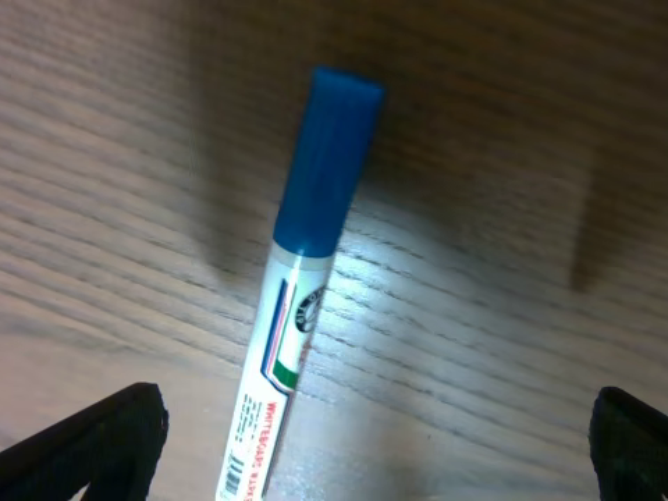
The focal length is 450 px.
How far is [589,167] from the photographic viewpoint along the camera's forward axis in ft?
0.314

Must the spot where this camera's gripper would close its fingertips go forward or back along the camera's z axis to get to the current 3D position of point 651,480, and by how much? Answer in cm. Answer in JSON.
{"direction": "back", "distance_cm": 2.3}

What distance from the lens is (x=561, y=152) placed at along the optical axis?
0.096m

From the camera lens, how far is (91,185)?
11.8 centimetres

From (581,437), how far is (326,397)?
76mm

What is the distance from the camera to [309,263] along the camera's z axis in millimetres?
100

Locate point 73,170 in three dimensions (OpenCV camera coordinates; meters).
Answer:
(-0.064, -0.020, 0.117)

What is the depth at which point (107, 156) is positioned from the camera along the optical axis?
11.4 centimetres

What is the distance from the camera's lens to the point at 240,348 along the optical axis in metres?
0.132

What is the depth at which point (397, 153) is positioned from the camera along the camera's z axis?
0.334 feet

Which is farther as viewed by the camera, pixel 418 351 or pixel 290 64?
pixel 418 351

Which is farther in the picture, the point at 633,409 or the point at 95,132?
the point at 95,132

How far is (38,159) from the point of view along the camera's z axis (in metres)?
0.117

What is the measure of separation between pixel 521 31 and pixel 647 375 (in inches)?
3.73

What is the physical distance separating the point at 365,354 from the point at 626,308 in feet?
0.226

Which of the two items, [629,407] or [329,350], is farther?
[329,350]

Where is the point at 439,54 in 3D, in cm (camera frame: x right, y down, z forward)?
(2.2, -4.1, 9.2)

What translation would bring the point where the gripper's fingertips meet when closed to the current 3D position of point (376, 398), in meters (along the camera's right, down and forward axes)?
(0.006, 0.010, 0.037)

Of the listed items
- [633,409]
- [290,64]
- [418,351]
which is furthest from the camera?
[418,351]

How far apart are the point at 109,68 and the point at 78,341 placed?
0.265 ft

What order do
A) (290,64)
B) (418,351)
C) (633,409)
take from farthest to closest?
(418,351) > (290,64) > (633,409)

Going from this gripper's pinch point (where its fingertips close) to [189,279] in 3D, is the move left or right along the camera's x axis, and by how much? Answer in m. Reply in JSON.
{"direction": "left", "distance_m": 0.045}

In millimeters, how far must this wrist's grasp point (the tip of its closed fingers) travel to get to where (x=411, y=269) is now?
37

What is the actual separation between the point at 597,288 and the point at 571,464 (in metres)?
0.061

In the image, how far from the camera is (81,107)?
0.110 m

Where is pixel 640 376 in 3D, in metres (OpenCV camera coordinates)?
(0.083, 0.034, 0.115)
